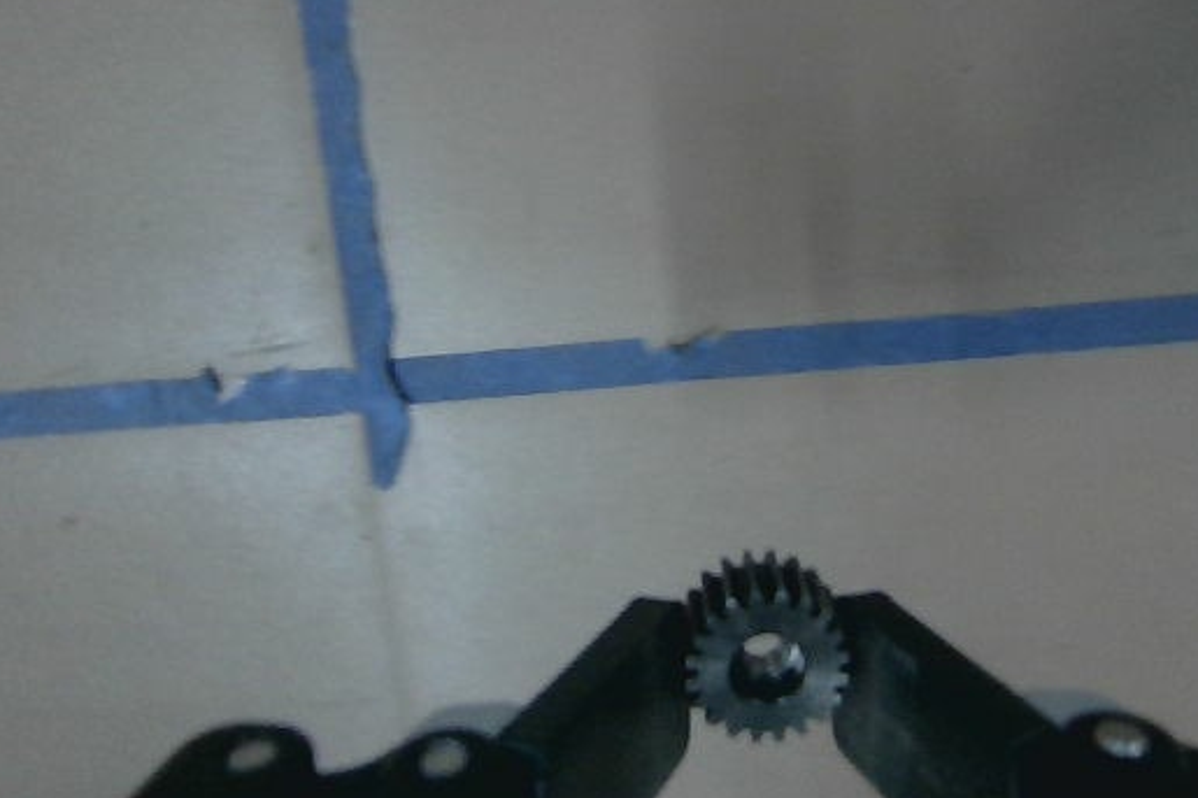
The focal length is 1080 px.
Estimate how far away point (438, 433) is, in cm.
22.4
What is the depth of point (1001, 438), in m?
0.23
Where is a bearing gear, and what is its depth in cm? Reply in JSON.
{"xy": [766, 668], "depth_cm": 14.2}
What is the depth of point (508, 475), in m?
0.23
